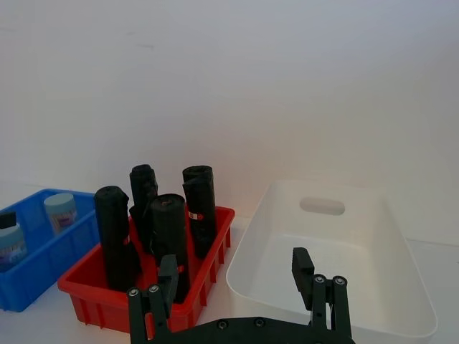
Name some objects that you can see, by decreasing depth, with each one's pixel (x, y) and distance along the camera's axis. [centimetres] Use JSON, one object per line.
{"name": "small plastic jar", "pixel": [60, 208], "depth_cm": 51.3}
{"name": "white plastic bin", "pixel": [352, 233], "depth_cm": 50.3}
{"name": "black garbage bag roll", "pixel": [143, 183], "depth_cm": 44.9}
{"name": "black garbage bag roll", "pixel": [198, 187], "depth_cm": 42.9}
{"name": "blue plastic basket", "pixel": [49, 256], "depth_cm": 42.4}
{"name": "black garbage bag roll", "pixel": [121, 260], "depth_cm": 39.3}
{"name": "red plastic basket", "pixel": [92, 302], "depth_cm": 33.4}
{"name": "black garbage bag roll", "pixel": [168, 211], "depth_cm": 33.0}

